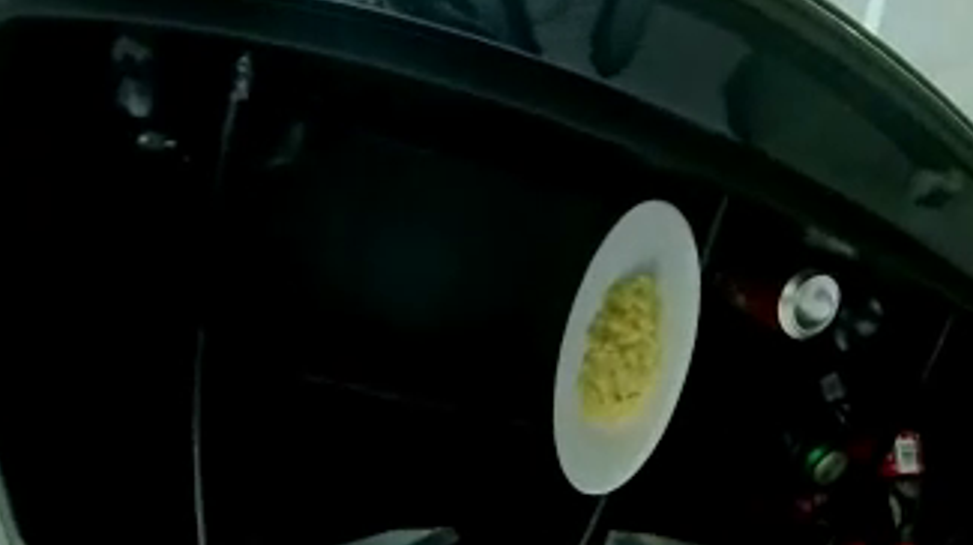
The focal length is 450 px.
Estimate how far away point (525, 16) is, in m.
0.105
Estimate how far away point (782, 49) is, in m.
0.105
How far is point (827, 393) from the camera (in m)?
0.465
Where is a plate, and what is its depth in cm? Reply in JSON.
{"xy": [651, 238], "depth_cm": 21.9}
